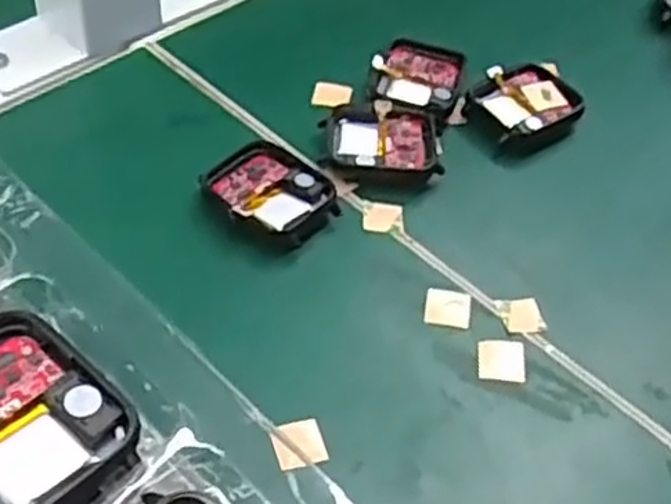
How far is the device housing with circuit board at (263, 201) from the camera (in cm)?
33.0
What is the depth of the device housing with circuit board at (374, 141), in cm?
35.2
